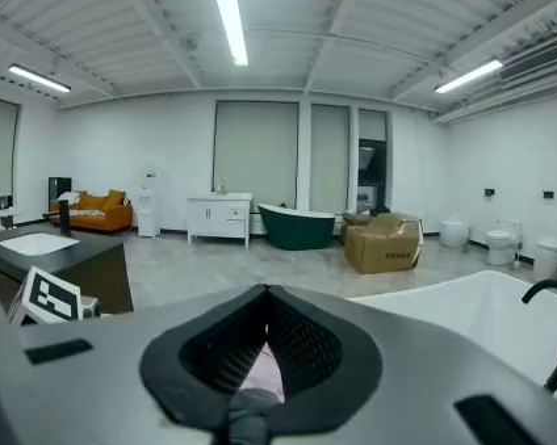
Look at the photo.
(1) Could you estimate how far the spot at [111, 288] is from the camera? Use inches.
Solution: 28.6 inches
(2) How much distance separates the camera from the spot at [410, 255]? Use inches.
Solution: 87.7 inches
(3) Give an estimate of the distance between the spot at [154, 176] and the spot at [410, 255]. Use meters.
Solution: 4.053 meters
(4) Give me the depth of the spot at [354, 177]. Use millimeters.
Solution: 3481 millimeters
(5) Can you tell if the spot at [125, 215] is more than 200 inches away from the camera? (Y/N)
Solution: N
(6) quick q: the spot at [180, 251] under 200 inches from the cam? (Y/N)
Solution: Y
